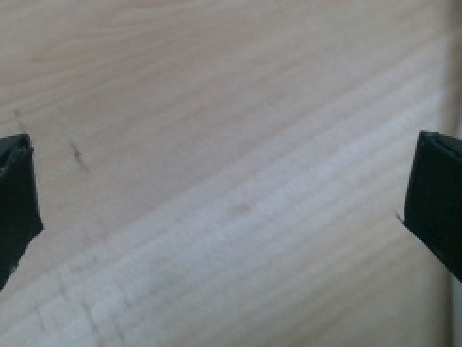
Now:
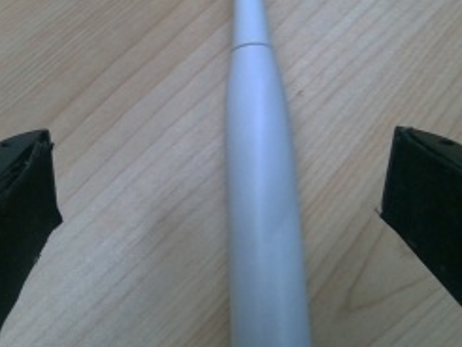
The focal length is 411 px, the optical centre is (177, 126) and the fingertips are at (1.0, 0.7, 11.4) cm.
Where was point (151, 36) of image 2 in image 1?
[368, 85]
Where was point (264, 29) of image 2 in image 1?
out of view
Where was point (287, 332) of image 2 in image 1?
out of view
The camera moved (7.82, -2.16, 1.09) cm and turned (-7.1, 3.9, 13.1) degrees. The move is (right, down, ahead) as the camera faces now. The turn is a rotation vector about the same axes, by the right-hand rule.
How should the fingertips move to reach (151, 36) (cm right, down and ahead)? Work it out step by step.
Match in image 1: (368, 85)
Lens distortion: small
Corrected for the turn = (368, 85) rotated by (7.1, -3.9, -13.1) degrees = (320, -4)
Parallax in x = 320 - 151 = 169 px
Pixels from centre = 320 - 177 = 143 px
Depth = (focal length * move right - pixels from centre * move ahead) / parallax = (411 * 7.82 - 143 * 1.09) / 169 = (3214.02 - 155.87) / 169 = 3058.15 / 169 = 18.1 cm
Right of the camera = (x - centre x) * depth / focal length = (151 - 177) * 18.1 / 411 = -1.1 cm
Down from the camera = (y - centre y) * depth / focal length = (36 - 126) * 18.1 / 411 = -4.0 cm
Offset = (right, down, depth) - fingertips = (-1.1, -4.0, 18.1) - (1.0, 0.7, 11.4) = (-2.1, -4.7, 6.7) cm
Would closing now pinch that exact spot? no
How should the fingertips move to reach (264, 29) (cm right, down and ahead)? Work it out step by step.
Match in image 1: out of view, so can't triangulate
Depth: about 15.6 cm
Right of the camera = (x - centre x) * depth / focal length = (264 - 177) * 15.6 / 411 = 3.3 cm
Down from the camera = (y - centre y) * depth / focal length = (29 - 126) * 15.6 / 411 = -3.7 cm
Offset = (right, down, depth) - fingertips = (3.3, -3.7, 15.6) - (1.0, 0.7, 11.4) = (2.3, -4.4, 4.2) cm
Would closing now pinch that exact spot? no
